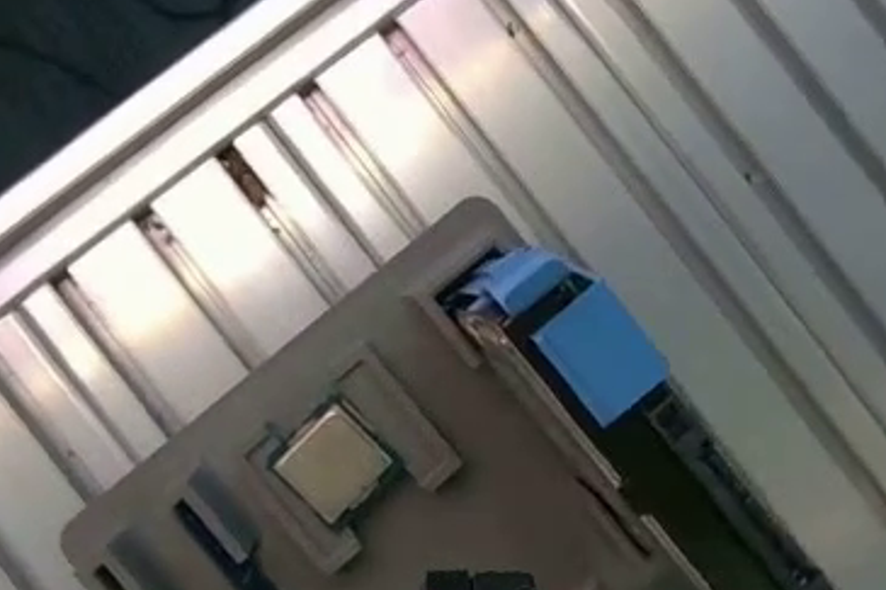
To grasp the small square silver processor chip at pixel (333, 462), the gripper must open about 3.4 centimetres.
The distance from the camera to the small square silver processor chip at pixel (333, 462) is 34.9 centimetres.
